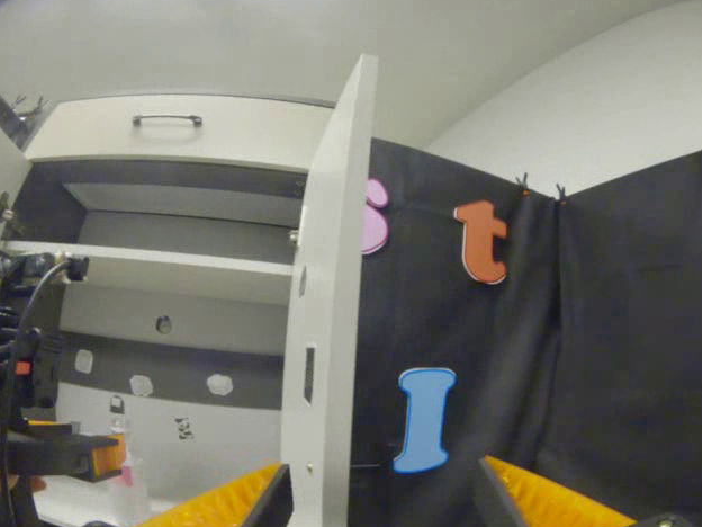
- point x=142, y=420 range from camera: 60 centimetres.
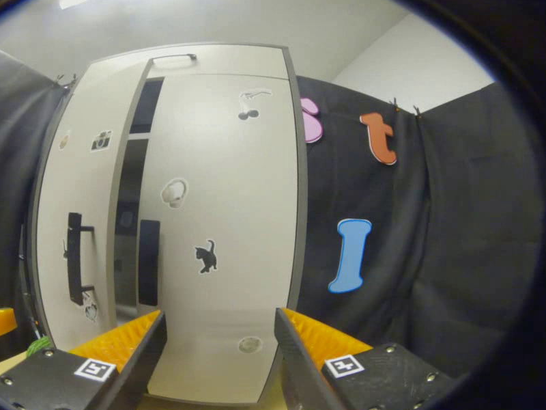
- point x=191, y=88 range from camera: 35 centimetres.
